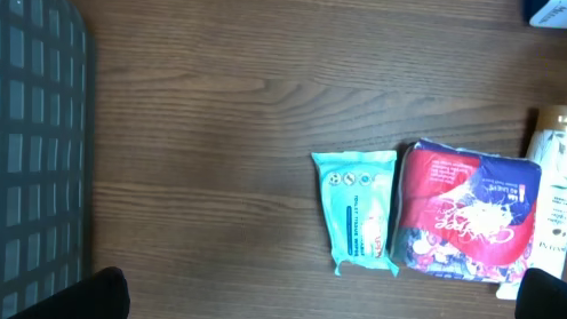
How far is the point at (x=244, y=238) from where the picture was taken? 40.4 cm
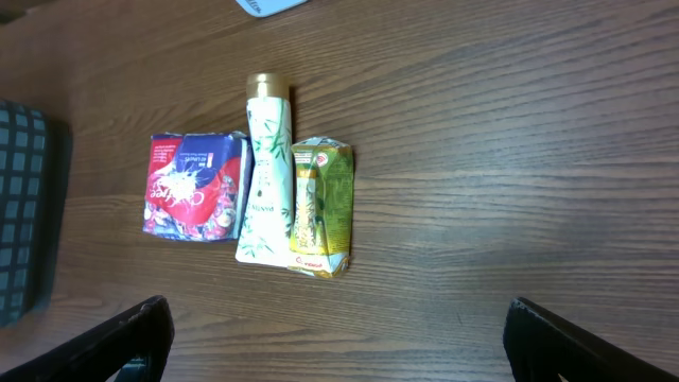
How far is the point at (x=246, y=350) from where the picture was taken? 41.0 cm
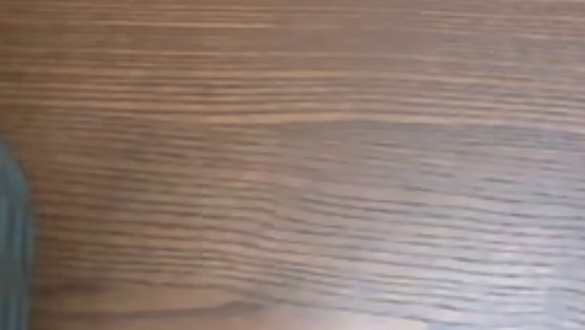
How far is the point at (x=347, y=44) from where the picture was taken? 35.9 cm
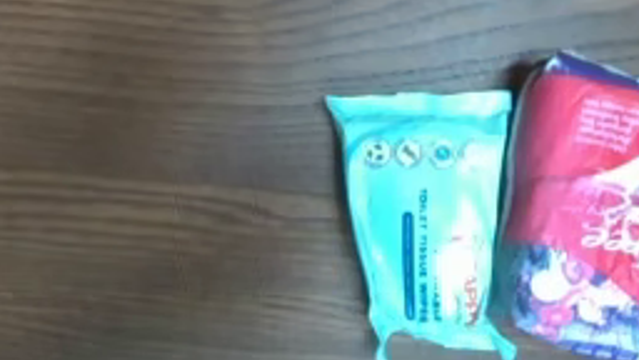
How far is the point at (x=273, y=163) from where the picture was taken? 40.3 cm
